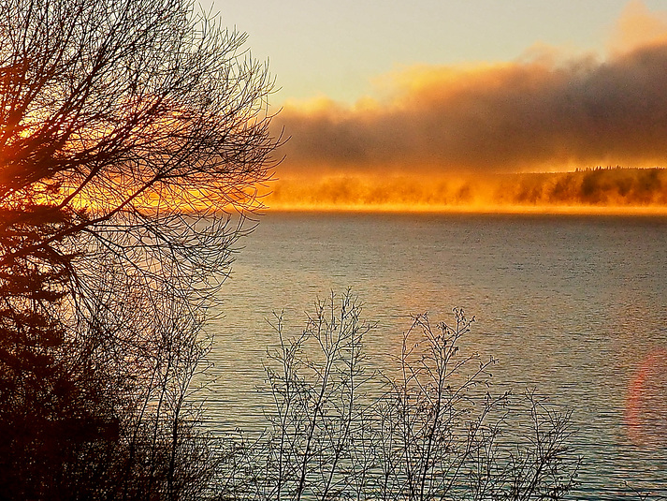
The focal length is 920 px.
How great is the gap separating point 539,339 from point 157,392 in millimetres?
28456

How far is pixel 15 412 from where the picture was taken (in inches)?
688

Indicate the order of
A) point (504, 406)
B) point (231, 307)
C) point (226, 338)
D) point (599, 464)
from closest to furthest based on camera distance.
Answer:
1. point (599, 464)
2. point (504, 406)
3. point (226, 338)
4. point (231, 307)

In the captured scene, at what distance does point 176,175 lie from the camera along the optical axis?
775 inches

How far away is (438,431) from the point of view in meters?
26.8

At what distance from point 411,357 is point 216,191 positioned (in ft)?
76.7

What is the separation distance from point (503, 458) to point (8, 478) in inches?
568

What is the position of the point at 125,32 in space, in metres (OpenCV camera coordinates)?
(-4.29, -4.50, 19.03)

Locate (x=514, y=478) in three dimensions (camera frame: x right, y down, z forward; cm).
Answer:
(473, 598, 2402)

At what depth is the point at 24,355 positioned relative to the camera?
59.7 feet

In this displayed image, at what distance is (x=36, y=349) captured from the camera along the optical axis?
62.7 feet

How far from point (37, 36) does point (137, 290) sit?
6.01 metres

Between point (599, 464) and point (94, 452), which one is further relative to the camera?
point (599, 464)

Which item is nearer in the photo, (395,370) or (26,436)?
(26,436)

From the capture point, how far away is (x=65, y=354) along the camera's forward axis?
2022 centimetres

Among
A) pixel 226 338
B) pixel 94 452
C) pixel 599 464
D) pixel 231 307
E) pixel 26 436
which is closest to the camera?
pixel 26 436

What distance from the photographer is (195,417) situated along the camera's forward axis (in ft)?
97.2

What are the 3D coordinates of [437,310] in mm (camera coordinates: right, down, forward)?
(7314, 4216, 64613)

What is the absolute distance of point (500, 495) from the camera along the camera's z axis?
21220 mm

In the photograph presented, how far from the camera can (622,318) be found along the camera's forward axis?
64.4 m

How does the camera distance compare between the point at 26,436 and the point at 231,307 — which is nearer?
the point at 26,436

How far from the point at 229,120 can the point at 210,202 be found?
6.15 feet

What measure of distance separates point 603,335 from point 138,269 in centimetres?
4063
